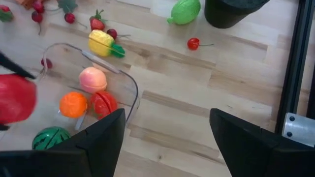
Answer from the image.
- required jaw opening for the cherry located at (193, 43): 26 millimeters
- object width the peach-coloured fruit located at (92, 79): 50 millimeters
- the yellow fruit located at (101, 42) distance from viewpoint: 323 millimeters
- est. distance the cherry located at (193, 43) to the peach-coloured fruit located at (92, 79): 217 millimeters
